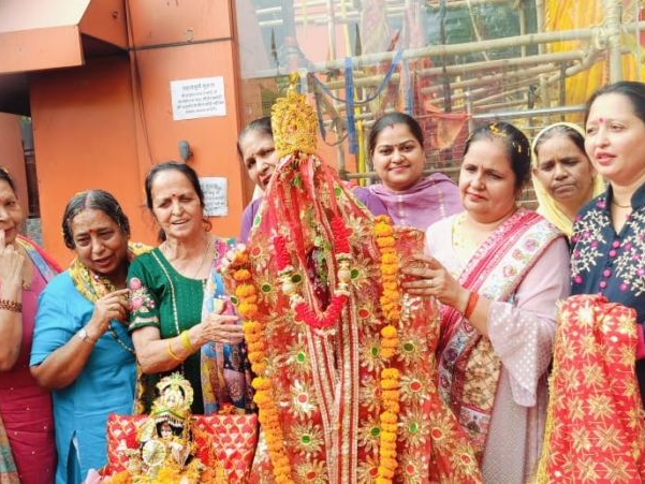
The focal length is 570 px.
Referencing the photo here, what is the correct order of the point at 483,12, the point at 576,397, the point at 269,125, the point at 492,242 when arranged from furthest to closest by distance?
1. the point at 483,12
2. the point at 269,125
3. the point at 492,242
4. the point at 576,397

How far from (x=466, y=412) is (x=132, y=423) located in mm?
1159

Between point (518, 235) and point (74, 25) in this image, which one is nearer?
point (518, 235)

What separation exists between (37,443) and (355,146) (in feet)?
9.59

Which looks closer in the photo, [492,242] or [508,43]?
[492,242]

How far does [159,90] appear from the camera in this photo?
423cm

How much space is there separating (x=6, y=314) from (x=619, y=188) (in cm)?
234

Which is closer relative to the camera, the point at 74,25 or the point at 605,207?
the point at 605,207

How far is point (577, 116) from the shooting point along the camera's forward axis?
4181 millimetres

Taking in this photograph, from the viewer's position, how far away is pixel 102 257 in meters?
2.34

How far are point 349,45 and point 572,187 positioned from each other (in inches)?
96.6

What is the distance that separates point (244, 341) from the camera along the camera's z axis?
2.12 meters

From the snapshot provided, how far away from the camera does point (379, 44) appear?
4.34m

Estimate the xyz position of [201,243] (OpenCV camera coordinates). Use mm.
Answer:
(-499, 4, 2356)

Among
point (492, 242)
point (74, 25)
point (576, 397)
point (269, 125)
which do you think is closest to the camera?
point (576, 397)

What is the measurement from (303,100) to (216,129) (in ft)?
8.81

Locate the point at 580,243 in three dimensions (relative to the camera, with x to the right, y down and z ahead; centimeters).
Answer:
(86, 0, 192)

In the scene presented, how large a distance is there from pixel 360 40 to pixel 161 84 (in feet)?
5.02

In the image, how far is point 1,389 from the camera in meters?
2.46

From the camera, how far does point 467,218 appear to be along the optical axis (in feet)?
7.11

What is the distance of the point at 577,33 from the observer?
4.02 m

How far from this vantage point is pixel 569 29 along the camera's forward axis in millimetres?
4098

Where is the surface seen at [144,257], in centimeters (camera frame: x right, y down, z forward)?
(-71, 6, 229)
